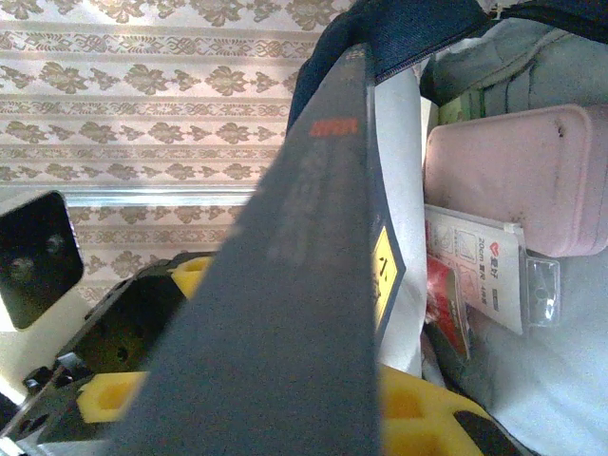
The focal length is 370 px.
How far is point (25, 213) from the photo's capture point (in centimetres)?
13.8

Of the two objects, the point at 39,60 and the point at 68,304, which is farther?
the point at 39,60

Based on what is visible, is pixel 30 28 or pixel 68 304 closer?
pixel 68 304

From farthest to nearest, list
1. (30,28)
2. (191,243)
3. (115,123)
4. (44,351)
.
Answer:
(191,243) > (115,123) > (30,28) > (44,351)

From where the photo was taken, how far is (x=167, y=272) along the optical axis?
0.186 m

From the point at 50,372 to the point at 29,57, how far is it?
628 mm

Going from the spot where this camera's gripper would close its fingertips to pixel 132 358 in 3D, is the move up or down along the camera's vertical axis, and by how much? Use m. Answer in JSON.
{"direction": "down", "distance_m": 0.025}

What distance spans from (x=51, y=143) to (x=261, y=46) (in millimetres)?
506

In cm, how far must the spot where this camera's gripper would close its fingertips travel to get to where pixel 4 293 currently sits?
11.5

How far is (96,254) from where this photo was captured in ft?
2.886

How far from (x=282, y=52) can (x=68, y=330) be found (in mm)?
545

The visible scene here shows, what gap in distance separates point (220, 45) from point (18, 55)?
315mm

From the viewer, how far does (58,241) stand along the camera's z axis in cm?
15.5

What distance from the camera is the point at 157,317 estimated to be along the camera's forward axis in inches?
7.51

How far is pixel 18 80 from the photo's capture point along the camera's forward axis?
2.020 ft

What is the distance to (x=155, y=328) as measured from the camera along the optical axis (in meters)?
0.187

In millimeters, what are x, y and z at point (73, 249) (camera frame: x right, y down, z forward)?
(-104, 10, 164)

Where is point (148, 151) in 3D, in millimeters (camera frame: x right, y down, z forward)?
(-346, -167, 809)

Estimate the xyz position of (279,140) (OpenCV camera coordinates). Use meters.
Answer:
(-0.059, -0.190, 0.807)

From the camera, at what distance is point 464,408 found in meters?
0.064

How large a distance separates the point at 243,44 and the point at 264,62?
0.046 m

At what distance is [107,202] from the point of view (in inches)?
36.46

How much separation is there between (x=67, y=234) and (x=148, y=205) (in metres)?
0.838

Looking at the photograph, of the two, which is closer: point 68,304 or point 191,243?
point 68,304

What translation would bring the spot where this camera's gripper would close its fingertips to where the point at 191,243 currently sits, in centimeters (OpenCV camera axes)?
(-28.6, 0.4, 82.1)

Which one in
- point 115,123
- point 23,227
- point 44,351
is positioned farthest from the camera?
point 115,123

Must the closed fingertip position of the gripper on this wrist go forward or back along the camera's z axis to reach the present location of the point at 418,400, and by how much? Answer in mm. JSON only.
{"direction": "back", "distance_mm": 27}
